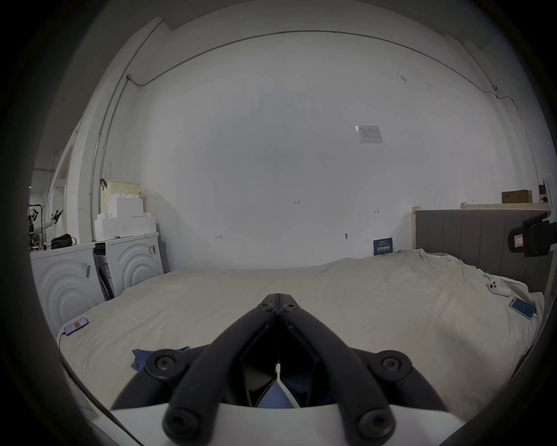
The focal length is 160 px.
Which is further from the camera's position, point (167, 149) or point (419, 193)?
point (167, 149)

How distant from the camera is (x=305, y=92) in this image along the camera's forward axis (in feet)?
3.699

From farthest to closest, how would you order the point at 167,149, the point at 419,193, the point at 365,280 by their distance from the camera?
the point at 167,149 > the point at 419,193 > the point at 365,280

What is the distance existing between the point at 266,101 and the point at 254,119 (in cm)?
21.3

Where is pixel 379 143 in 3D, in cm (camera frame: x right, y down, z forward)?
(82.5, -66.2, 108.3)

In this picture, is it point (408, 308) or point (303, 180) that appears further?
point (303, 180)

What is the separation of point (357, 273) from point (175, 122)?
206.2 centimetres

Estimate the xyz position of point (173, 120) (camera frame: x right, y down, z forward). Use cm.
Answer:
(-112.2, -109.6, 128.3)

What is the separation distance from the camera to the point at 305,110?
1140 millimetres

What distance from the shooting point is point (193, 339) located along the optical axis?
1.314 ft

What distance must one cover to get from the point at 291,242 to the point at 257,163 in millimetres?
663

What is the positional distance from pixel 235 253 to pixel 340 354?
127.7cm

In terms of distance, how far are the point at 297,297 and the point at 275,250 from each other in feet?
1.877

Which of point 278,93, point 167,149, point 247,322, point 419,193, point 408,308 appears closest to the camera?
point 247,322

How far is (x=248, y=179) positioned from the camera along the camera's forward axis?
1.220 m

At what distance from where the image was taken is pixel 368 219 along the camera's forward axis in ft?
3.714

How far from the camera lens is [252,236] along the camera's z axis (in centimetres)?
123.6

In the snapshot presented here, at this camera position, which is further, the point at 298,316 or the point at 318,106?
the point at 318,106

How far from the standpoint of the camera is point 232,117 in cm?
121.2

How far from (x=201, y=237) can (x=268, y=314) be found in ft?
4.499

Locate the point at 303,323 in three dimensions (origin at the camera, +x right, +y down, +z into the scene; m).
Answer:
(0.012, 0.051, 0.073)

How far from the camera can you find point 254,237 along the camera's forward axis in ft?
4.048

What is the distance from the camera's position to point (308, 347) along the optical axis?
5.9 cm
